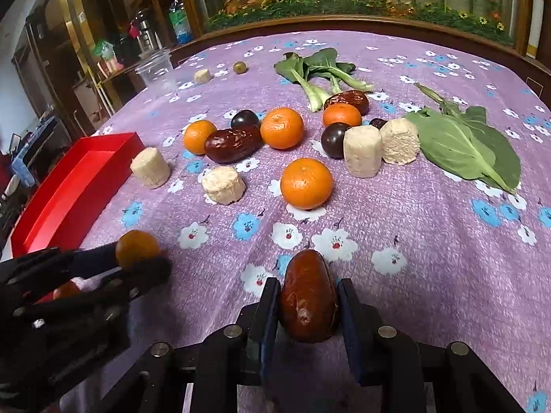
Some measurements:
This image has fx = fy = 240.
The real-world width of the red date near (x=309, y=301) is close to 2.6 cm.
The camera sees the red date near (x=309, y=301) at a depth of 9.9 cm.
